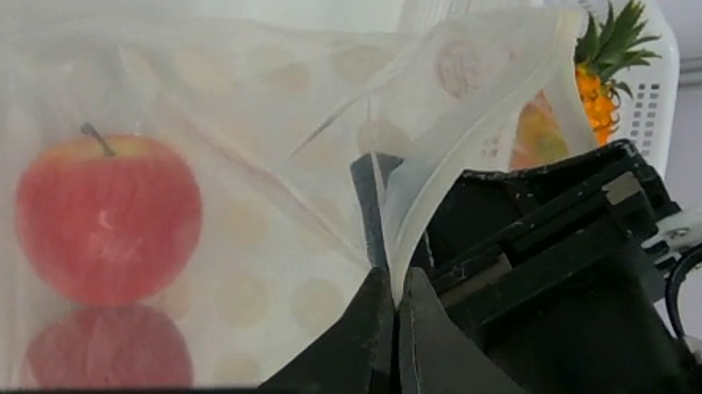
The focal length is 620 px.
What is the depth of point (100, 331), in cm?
33.3
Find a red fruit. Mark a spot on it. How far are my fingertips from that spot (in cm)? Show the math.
Where the fingertips would meet: pixel (396, 284), depth: about 14.9 cm
Red fruit: pixel (107, 204), depth: about 32.5 cm
Forward = object depth - fingertip depth = 32.5 - 14.9 = 17.6 cm
Right of the fingertips: about -15.1 cm
Down from the fingertips: about -1.9 cm
Straight-line distance = sqrt(forward^2 + right^2 + down^2) = sqrt(17.6^2 + (-15.1)^2 + (-1.9)^2) = 23.3 cm
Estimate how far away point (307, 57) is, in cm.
42.7
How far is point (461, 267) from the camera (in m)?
0.191
